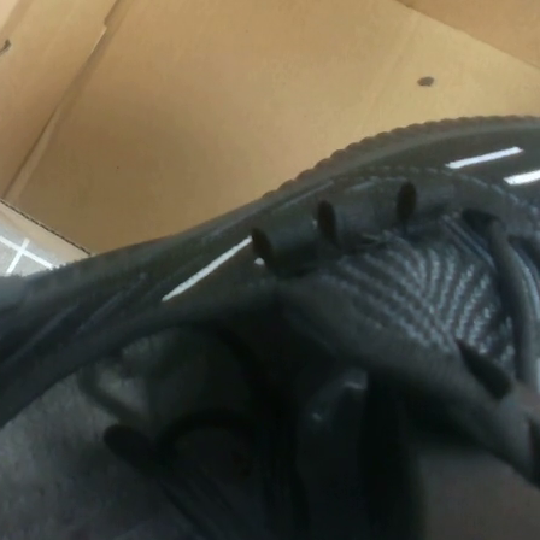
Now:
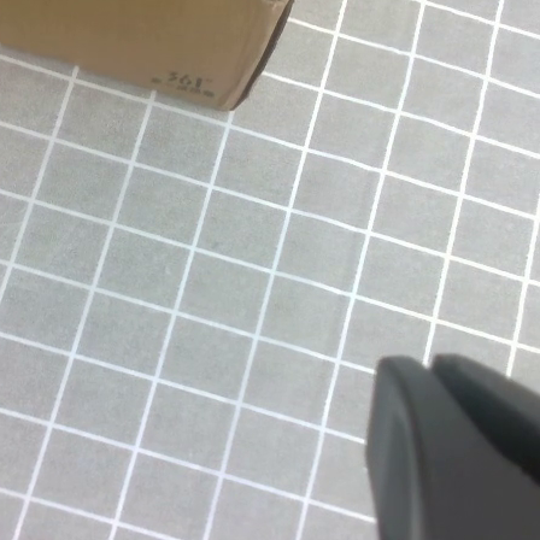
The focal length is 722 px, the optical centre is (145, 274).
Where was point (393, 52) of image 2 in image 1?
out of view
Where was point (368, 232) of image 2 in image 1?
out of view
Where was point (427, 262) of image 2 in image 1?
out of view
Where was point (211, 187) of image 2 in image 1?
out of view
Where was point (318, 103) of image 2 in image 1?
out of view
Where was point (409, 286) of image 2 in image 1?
out of view
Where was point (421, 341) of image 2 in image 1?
out of view
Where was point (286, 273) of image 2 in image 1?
out of view
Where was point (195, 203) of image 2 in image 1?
out of view
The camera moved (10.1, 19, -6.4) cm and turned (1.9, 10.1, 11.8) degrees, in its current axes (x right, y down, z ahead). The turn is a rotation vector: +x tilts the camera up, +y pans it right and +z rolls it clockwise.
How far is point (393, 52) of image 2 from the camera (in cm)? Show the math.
Match in image 1: out of view, so can't triangulate
Depth: about 45.3 cm
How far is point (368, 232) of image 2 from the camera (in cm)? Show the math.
Match in image 1: out of view, so can't triangulate
Depth: about 42.9 cm
